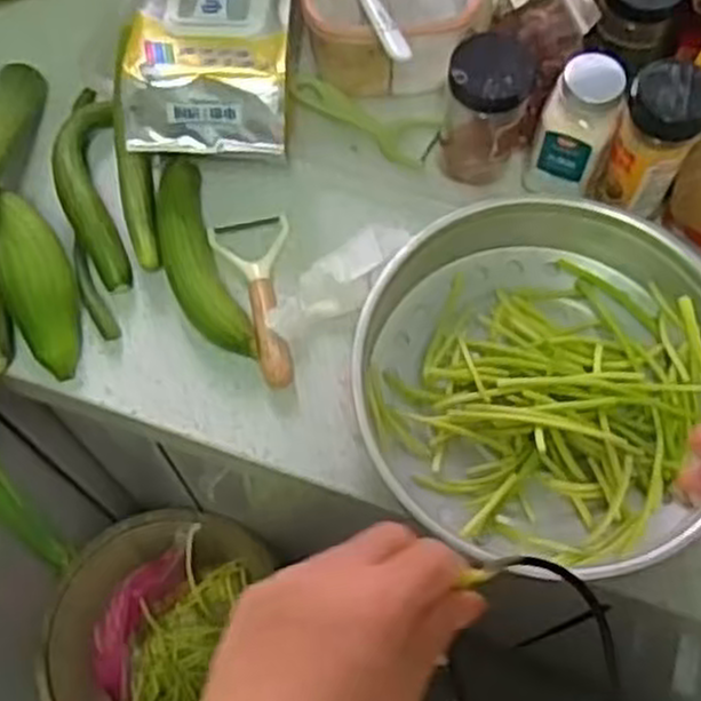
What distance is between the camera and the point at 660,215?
2.223 feet

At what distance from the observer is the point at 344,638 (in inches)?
12.41

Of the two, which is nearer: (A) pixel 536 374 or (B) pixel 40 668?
(A) pixel 536 374

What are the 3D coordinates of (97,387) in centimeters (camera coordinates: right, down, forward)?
(-17.8, 2.6, 63.9)

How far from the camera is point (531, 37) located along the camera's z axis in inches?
25.57

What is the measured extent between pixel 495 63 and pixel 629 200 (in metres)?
0.14

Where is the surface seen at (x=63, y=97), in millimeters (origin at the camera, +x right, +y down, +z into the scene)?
(-232, -204, 729)

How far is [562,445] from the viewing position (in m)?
0.60

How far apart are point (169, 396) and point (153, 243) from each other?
11.3 cm

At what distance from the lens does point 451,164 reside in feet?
2.29

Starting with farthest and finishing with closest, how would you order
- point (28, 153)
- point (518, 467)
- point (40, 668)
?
1. point (40, 668)
2. point (28, 153)
3. point (518, 467)

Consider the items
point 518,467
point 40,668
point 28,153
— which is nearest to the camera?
point 518,467

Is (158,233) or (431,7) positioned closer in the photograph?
(158,233)

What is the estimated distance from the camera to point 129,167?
2.230 ft

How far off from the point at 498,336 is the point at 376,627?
0.35 metres

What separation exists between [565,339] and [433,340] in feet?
0.30

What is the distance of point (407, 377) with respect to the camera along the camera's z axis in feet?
2.12

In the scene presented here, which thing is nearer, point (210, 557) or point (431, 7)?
point (431, 7)

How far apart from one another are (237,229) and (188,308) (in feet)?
0.28

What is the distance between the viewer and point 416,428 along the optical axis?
624 mm

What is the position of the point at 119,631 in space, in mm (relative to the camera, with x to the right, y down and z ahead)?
(-277, 337, 1092)

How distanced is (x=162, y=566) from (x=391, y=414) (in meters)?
0.59

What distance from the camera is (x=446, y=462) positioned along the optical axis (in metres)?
0.62
